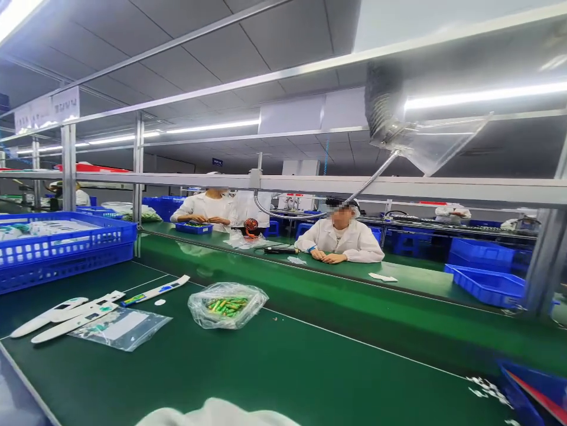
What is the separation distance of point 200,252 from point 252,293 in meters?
1.518

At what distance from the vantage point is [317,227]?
1267 mm

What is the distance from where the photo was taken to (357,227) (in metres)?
1.167

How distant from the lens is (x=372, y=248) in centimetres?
107.2

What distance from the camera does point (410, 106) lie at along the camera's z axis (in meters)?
0.659

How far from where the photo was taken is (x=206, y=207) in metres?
1.592

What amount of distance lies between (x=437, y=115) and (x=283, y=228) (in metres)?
4.814

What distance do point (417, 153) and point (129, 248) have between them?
107.7 cm

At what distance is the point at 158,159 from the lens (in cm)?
619.7

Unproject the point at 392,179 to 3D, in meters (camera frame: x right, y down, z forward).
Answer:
(0.242, -0.098, 0.414)

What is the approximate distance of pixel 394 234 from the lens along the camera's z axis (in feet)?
12.505

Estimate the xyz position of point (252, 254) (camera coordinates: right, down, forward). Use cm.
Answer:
(-17.4, 30.2, 100.3)

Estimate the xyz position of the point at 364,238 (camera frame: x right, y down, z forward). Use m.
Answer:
(0.483, 0.205, 1.118)

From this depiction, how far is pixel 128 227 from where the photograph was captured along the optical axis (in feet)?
2.431

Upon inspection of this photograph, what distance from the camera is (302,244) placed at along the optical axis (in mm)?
1129
